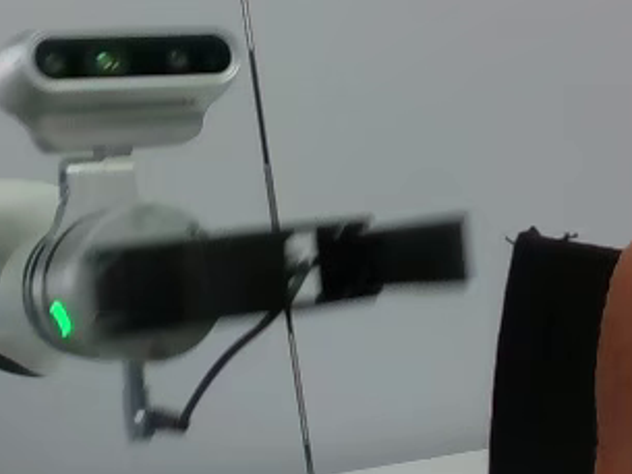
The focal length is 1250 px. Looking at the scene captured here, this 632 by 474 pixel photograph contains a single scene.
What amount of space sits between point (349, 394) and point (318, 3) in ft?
0.865

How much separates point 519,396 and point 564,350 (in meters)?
0.021

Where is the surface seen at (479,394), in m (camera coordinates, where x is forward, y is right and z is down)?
(0.864, 0.111, 0.107)

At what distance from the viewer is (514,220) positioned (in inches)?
33.66

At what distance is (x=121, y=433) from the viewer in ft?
2.772

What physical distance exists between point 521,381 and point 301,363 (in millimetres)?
503

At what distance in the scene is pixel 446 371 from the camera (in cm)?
86.0

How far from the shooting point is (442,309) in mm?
856

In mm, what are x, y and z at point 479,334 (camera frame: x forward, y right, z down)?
(860, 111, 66)

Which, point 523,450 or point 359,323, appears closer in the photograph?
point 523,450

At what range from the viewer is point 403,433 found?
861mm

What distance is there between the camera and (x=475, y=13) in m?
0.838

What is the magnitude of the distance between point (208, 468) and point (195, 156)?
214 mm

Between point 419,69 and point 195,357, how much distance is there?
245 millimetres

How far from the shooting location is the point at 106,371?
2.752ft

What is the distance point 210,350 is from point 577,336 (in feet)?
1.737

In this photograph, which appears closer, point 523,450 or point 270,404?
point 523,450

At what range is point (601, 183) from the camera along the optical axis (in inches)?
33.83

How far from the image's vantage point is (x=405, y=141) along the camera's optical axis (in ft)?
2.760

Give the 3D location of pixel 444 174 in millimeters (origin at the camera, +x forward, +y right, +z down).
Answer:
(847, 86, -42)
